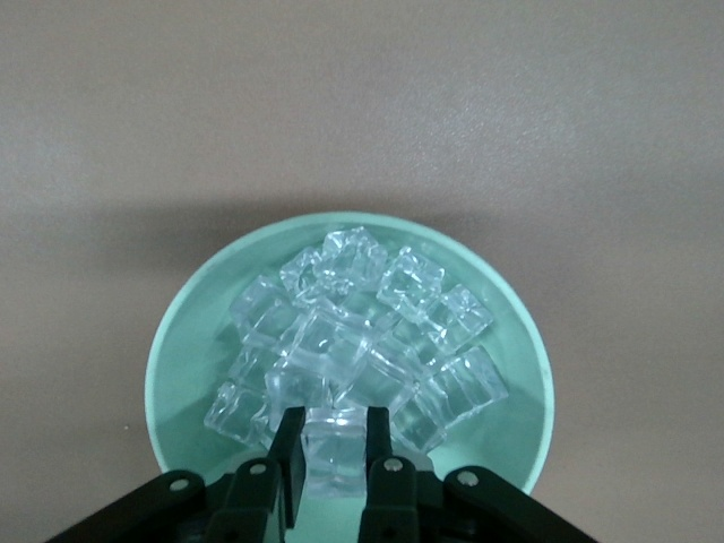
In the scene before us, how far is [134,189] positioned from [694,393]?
26.0 cm

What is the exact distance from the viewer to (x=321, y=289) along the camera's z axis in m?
0.163

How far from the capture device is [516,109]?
17.2 cm

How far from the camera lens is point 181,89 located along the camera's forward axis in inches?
6.89

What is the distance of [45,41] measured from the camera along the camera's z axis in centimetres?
17.3

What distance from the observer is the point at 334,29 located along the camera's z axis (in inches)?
6.63

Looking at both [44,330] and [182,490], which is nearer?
[182,490]

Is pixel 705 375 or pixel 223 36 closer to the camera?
pixel 223 36

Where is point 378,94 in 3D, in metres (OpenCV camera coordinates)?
(0.005, -0.071, 0.173)

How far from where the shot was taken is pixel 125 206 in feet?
0.608

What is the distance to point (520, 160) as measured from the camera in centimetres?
17.6

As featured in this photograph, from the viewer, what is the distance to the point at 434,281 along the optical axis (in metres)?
0.157

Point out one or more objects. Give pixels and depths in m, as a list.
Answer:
- ice (336, 451): 0.149 m
- green bowl (182, 375): 0.154 m

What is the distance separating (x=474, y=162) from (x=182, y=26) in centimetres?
12.7

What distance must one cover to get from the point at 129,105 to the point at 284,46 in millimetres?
68

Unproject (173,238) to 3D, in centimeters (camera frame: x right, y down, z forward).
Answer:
(-8.2, -1.5, 18.7)

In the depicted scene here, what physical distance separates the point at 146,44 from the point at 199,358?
12.5 centimetres

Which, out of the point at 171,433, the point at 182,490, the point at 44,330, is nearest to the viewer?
the point at 182,490
